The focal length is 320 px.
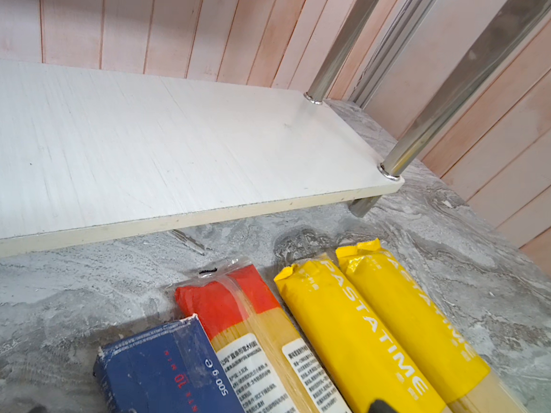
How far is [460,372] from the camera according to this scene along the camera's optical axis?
0.32m

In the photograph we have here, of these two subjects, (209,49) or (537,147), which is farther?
(537,147)

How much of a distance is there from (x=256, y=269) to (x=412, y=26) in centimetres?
70.5

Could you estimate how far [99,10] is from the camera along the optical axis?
16.17 inches

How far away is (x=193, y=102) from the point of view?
35.3 centimetres

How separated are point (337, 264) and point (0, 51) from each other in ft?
1.60

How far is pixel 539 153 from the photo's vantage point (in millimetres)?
687

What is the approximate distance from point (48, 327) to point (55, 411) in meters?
0.05

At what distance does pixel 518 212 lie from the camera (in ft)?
2.33

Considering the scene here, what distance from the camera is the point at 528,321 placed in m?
0.49

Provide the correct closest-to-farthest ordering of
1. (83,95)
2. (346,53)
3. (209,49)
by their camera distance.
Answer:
(83,95), (346,53), (209,49)

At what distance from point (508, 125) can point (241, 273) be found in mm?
658

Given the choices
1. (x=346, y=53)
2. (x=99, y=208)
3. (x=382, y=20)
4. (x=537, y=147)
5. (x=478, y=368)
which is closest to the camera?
(x=99, y=208)

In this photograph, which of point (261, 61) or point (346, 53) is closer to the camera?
point (346, 53)

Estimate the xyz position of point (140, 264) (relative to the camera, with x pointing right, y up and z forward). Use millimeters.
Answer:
(-116, -47, 255)

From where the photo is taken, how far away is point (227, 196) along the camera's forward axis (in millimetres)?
268

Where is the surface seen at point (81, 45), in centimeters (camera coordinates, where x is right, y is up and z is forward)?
(-27.2, 21.2, 42.0)

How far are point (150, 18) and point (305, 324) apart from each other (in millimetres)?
447

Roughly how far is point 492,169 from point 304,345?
0.64 metres

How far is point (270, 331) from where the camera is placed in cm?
24.2

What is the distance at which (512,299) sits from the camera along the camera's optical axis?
513 millimetres

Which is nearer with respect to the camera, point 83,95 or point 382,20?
point 83,95

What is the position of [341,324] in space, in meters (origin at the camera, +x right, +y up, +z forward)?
(0.054, -0.096, 0.286)
